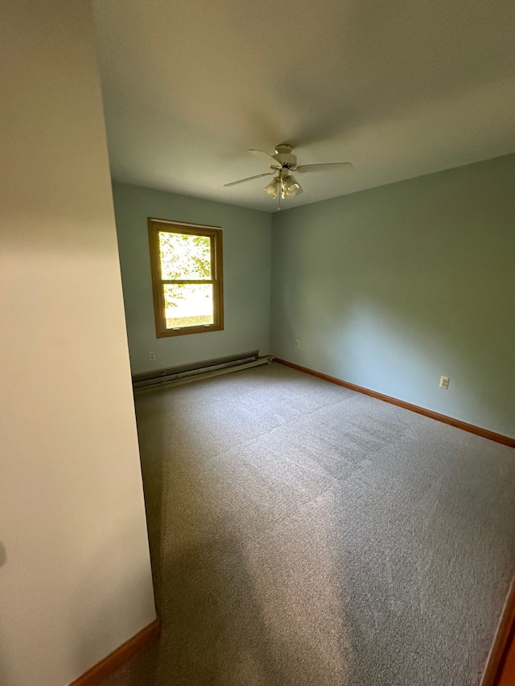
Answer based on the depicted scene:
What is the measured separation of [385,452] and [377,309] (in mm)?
1601

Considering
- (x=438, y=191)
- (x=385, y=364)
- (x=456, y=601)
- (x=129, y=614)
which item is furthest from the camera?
(x=385, y=364)

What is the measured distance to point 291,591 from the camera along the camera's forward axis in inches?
49.9

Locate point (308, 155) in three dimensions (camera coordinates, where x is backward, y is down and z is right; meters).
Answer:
(-2.19, -1.51, 0.41)

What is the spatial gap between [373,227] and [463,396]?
1.97 metres

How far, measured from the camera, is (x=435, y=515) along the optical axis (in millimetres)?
1675

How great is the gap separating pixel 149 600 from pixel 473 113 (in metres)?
3.00

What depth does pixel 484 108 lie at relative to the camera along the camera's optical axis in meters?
1.56

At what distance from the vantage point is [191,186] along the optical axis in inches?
118

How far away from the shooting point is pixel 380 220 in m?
2.97

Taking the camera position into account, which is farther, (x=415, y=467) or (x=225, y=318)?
(x=225, y=318)

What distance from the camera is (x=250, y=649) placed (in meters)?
1.07

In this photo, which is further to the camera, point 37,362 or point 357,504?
point 357,504

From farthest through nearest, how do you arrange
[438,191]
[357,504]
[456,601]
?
1. [438,191]
2. [357,504]
3. [456,601]

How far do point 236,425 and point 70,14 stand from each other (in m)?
2.57

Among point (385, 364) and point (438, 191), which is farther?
point (385, 364)

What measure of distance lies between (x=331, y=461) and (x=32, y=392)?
203 cm

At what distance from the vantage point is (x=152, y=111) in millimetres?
1624

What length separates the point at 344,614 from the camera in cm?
119

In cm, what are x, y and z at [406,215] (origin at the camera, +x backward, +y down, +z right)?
(-276, -130, 152)

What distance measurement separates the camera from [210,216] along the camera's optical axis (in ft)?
11.8

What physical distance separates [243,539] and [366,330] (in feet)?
8.43

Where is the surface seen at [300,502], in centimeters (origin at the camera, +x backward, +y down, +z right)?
(-177, 104, 28)
